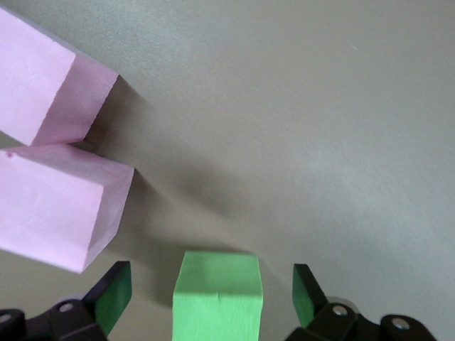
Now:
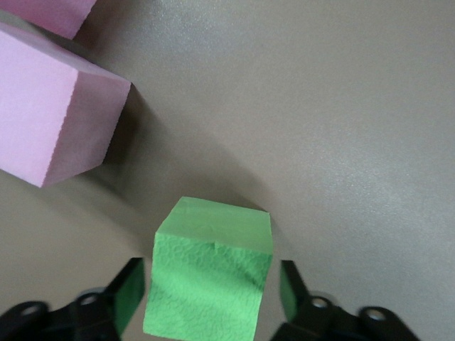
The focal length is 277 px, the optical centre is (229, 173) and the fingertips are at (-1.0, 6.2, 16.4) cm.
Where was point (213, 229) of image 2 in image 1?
[215, 281]
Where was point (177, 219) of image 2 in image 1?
[186, 277]
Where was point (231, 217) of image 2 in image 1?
[227, 266]
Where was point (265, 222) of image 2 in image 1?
[255, 267]
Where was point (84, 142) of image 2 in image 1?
[106, 227]
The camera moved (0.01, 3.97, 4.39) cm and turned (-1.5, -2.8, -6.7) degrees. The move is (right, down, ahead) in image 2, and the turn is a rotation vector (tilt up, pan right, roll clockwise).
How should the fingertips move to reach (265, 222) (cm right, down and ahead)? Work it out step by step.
In image 1: (255, 267)
Lens distortion: small
With the camera's turn undone = (255, 267) rotated by (1.5, 2.8, 6.7) degrees = (258, 263)
Disparity in y = 263 - 222 = 41 px
Pixels from centre = 263 - 173 = 90 px
Depth = (focal length * move down - pixels from centre * move ahead) / disparity = (277 * 3.97 - 90 * 4.39) / 41 = (1099.69 - 395.1) / 41 = 704.59 / 41 = 17.2 cm
Right of the camera = (x - centre x) * depth / focal length = (265 - 229) * 17.2 / 277 = 2.2 cm
Down from the camera = (y - centre y) * depth / focal length = (222 - 173) * 17.2 / 277 = 3.0 cm
Offset = (right, down, depth) - fingertips = (2.2, 3.0, 17.2) - (-1.0, 6.2, 16.4) = (3.2, -3.2, 0.8) cm
Between the fingers? no
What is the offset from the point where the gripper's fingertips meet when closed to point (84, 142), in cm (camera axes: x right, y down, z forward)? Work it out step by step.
In image 1: (106, 227)
Lens distortion: small
With the camera's turn undone = (106, 227) rotated by (1.5, 2.8, 6.7) degrees = (117, 205)
Disparity in y = 205 - 142 = 63 px
Pixels from centre = 205 - 173 = 32 px
Depth = (focal length * move down - pixels from centre * move ahead) / disparity = (277 * 3.97 - 32 * 4.39) / 63 = (1099.69 - 140.48) / 63 = 959.21 / 63 = 15.2 cm
Right of the camera = (x - centre x) * depth / focal length = (84 - 229) * 15.2 / 277 = -8.0 cm
Down from the camera = (y - centre y) * depth / focal length = (142 - 173) * 15.2 / 277 = -1.7 cm
Offset = (right, down, depth) - fingertips = (-8.0, -1.7, 15.2) - (-1.0, 6.2, 16.4) = (-7.0, -7.9, -1.2) cm
Between the fingers? no
